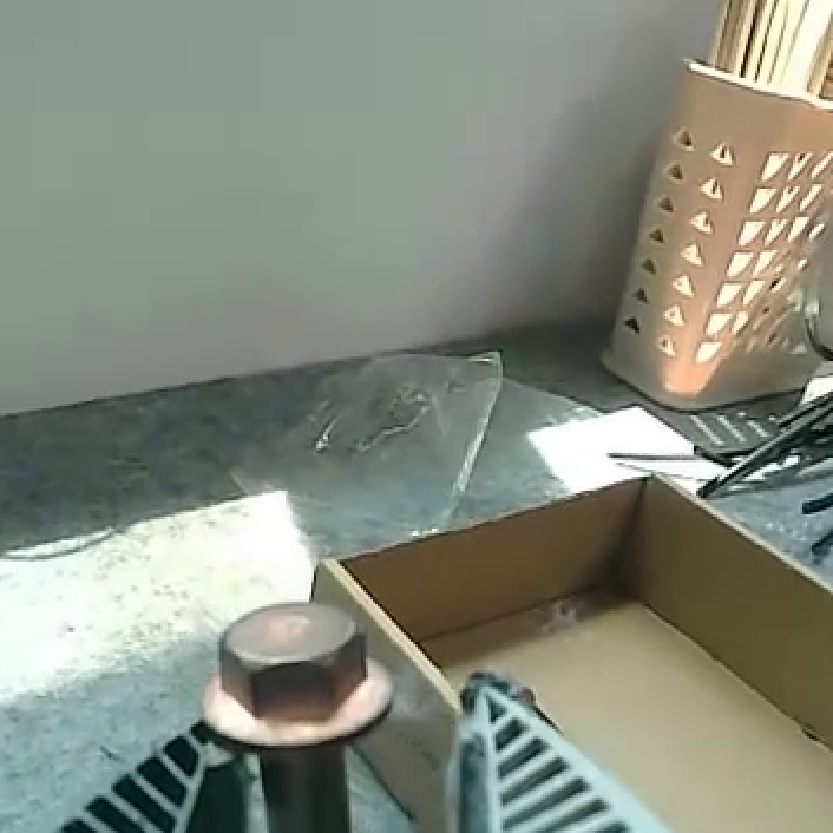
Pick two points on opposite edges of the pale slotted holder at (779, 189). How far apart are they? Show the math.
Real span: about 15.2 cm
Edge pixels: (712, 403), (821, 99)
Span in the image = sqrt((821 - 712)^2 + (403 - 99)^2) = 323 px
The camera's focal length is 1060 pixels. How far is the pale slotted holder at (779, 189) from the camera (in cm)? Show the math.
Depth = focal length * real span / span in the image = 1060 * 15.2 / 323 = 49.9 cm
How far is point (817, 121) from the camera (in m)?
0.49
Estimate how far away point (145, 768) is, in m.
0.12
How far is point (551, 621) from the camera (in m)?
0.40
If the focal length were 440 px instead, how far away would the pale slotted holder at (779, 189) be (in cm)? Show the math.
Depth = focal length * real span / span in the image = 440 * 15.2 / 323 = 20.7 cm
